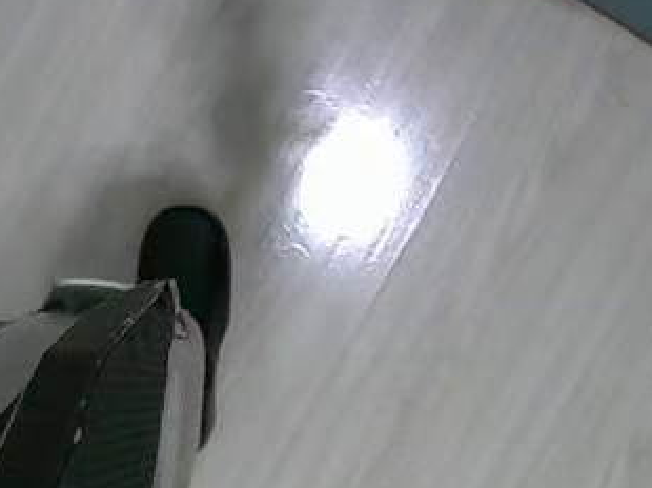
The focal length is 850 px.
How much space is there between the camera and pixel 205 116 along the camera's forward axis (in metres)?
0.647

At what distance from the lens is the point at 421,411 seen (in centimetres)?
69.1

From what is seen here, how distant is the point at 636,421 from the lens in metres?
0.709

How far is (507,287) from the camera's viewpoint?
68.4 cm

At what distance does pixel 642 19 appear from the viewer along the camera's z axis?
57.8cm

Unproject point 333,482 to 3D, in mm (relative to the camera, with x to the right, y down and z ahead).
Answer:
(7, 190, 692)

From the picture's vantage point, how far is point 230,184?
655 mm

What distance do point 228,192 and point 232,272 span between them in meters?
0.062

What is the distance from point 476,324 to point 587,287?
97 millimetres

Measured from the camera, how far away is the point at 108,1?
2.077ft

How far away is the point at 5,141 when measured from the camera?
0.641 meters

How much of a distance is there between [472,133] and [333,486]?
0.302m

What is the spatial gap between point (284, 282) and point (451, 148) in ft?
0.548

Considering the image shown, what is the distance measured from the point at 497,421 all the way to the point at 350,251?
186mm

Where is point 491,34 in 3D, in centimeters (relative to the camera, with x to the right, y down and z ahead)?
(12.9, -16.3, 65.4)

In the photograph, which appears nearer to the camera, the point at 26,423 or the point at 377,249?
the point at 26,423

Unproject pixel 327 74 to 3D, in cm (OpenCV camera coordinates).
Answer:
(0.1, -13.0, 64.9)

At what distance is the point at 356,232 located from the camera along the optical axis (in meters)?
0.667

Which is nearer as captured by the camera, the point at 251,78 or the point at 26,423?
the point at 26,423

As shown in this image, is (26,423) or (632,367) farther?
(632,367)

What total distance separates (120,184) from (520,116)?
1.029ft
